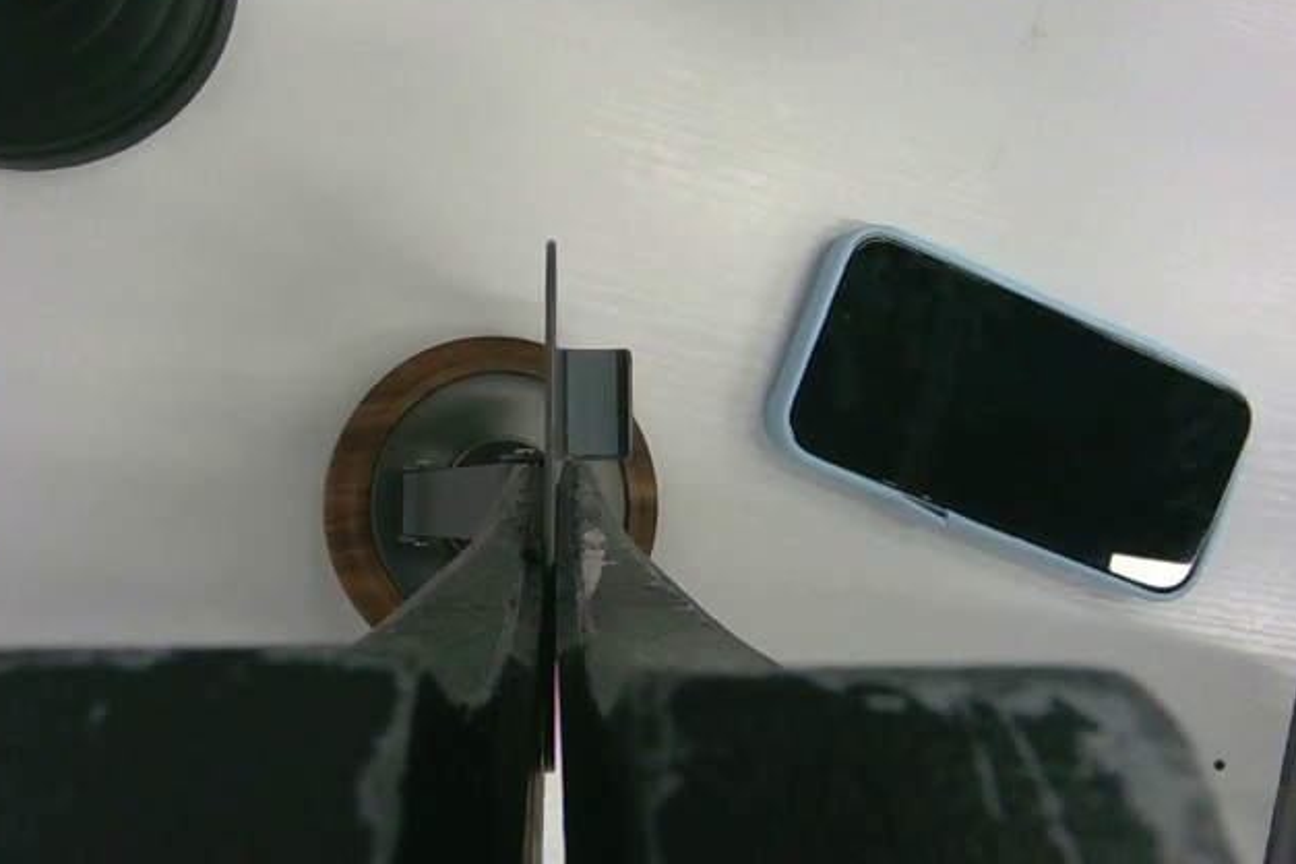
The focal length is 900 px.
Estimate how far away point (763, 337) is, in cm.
27.2
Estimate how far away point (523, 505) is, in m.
0.121
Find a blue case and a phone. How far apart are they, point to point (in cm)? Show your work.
Blue case: at (949, 521), depth: about 27.1 cm
Phone: at (968, 399), depth: about 27.0 cm
Gap across the image: about 3.8 cm
Depth gap = 27.1 - 27.0 = 0.1 cm
Distance = sqrt(gap across the image^2 + depth gap^2) = sqrt(3.8^2 + 0.1^2) = 3.8 cm
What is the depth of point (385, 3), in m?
0.257
